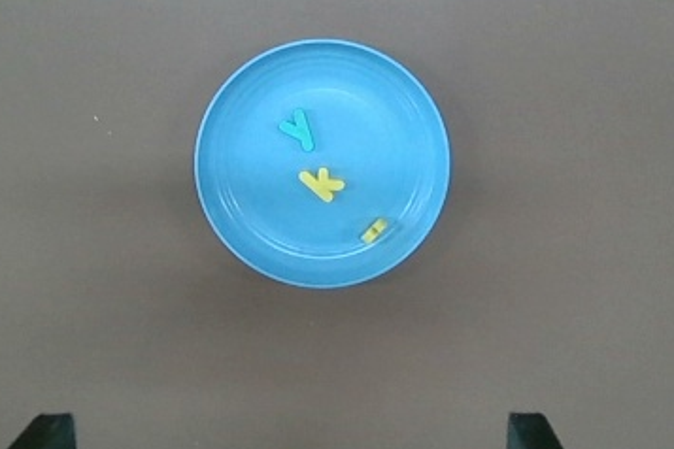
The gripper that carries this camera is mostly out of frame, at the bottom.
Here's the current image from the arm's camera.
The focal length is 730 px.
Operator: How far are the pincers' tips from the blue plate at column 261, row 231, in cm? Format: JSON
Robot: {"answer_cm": 43.0}
